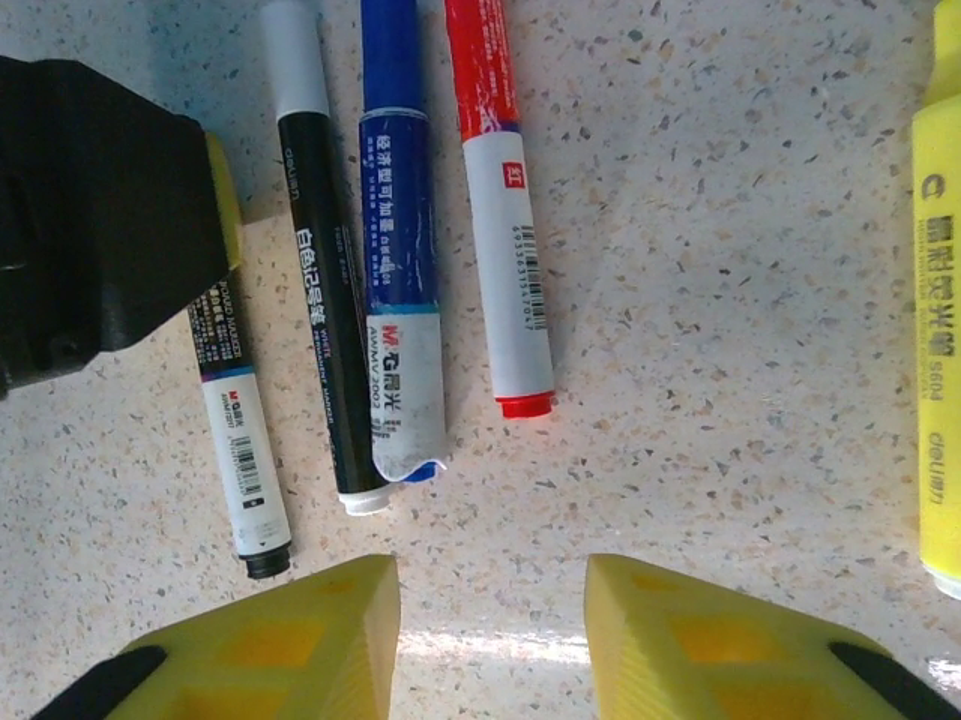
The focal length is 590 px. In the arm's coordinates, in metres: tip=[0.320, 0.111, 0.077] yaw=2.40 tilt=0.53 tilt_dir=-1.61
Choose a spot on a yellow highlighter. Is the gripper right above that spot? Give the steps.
Yellow highlighter: at (939, 120)
Going straight down, the gripper lands at: (581, 481)
Offset right in the image ≈ 0.073 m
Offset up in the image ≈ 0.079 m
Image right, in the arm's axes = (cos(yaw), sin(yaw)) = (cos(2.40), sin(2.40)) = (-0.737, 0.675)
Image up, in the arm's axes = (-sin(yaw), cos(yaw)) = (-0.675, -0.737)
Move = offset right · image right + offset up · image up = 0.073 · (-0.737, 0.675) + 0.079 · (-0.675, -0.737) = (-0.107, -0.009) m
Target = tip + move = (0.320, 0.111) + (-0.107, -0.009) = (0.213, 0.102) m
Length of the move = √((-0.107)² + (-0.009)²) = 0.107 m
Lined up (within 0.02 m)? 0.107 ≥ 0.02, so no
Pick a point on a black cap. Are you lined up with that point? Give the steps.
Black cap: at (268, 563)
Going straight down, the gripper lands at: (581, 481)
Offset right in the image ≈ -0.098 m
Offset up in the image ≈ -0.033 m
Image right, in the arm's axes = (cos(yaw), sin(yaw)) = (cos(2.40), sin(2.40)) = (-0.737, 0.675)
Image up, in the arm's axes = (-sin(yaw), cos(yaw)) = (-0.675, -0.737)
Move = offset right · image right + offset up · image up = -0.098 · (-0.737, 0.675) + (-0.033) · (-0.675, -0.737) = (0.095, -0.042) m
Target = tip + move = (0.320, 0.111) + (0.095, -0.042) = (0.415, 0.069) m
Length of the move = √(0.095² + (-0.042)²) = 0.104 m
Lined up (within 0.02 m)? 0.104 ≥ 0.02, so no
